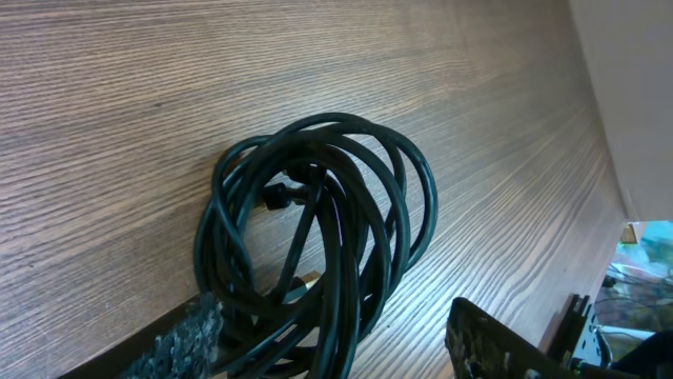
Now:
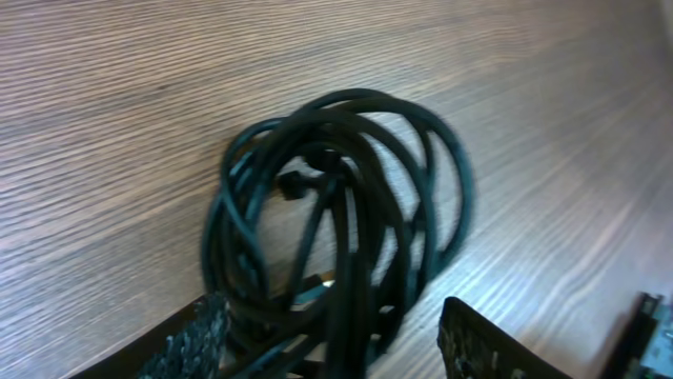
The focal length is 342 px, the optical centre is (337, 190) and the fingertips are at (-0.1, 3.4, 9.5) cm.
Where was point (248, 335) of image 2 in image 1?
[241, 330]
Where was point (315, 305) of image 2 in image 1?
[306, 297]
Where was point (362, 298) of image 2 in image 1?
[348, 288]
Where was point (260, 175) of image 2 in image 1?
[250, 186]
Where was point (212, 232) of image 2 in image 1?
[205, 236]
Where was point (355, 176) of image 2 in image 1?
[339, 186]
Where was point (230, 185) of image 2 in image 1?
[222, 195]
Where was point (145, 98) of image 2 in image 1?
[142, 114]
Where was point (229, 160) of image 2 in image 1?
[221, 172]
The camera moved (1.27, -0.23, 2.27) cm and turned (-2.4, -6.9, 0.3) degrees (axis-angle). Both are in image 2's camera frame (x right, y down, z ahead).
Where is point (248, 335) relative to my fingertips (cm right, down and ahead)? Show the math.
Same point in image 1: (241, 330)
Lens distortion: small
Without the rotation = (241, 330) rotated by (2.4, 6.9, -0.3) degrees = (286, 311)
Disparity in x = 286 - 248 = 38 px
Pixels from centre = 286 - 337 = -51 px
Depth = (focal length * move right - pixels from centre * move ahead) / disparity = (342 * 1.27 - (-51) * 2.27) / 38 = (434.34 - (-115.77)) / 38 = 550.11 / 38 = 14.5 cm
Right of the camera = (x - centre x) * depth / focal length = (248 - 337) * 14.5 / 342 = -3.8 cm
Down from the camera = (y - centre y) * depth / focal length = (335 - 190) * 14.5 / 342 = 6.1 cm
Offset = (right, down, depth) - fingertips = (-3.8, 6.1, 14.5) - (-0.1, 3.4, 9.5) = (-3.7, 2.7, 5.0) cm
Would the fingertips close on that exact spot? no
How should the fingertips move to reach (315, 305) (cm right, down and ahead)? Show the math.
Same point in image 1: (306, 297)
Lens distortion: small
Without the rotation = (306, 297) rotated by (2.4, 6.9, -0.3) degrees = (348, 281)
Disparity in x = 348 - 315 = 33 px
Pixels from centre = 348 - 337 = 11 px
Depth = (focal length * move right - pixels from centre * move ahead) / disparity = (342 * 1.27 - 11 * 2.27) / 33 = (434.34 - 24.97) / 33 = 409.37 / 33 = 12.4 cm
Right of the camera = (x - centre x) * depth / focal length = (315 - 337) * 12.4 / 342 = -0.8 cm
Down from the camera = (y - centre y) * depth / focal length = (305 - 190) * 12.4 / 342 = 4.2 cm
Offset = (right, down, depth) - fingertips = (-0.8, 4.2, 12.4) - (-0.1, 3.4, 9.5) = (-0.7, 0.8, 2.9) cm
Would the fingertips close on that exact spot? no
